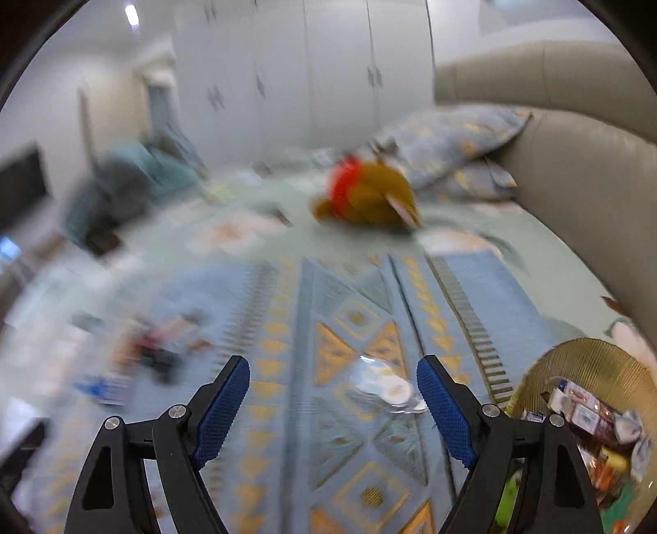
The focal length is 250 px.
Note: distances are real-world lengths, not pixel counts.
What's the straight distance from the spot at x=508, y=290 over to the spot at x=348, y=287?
That's roughly 24.3 centimetres.
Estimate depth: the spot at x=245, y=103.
151.6 centimetres or so.
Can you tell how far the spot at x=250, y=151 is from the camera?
178.1 centimetres from the camera.
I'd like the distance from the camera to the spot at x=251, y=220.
58.5 centimetres.
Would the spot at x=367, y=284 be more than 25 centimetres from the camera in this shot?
yes
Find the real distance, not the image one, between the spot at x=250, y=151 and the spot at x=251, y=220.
My estimate is 161.2 centimetres.
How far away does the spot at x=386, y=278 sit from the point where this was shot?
Close to 36.4 centimetres.
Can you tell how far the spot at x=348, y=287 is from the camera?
It's about 35.2 centimetres away.
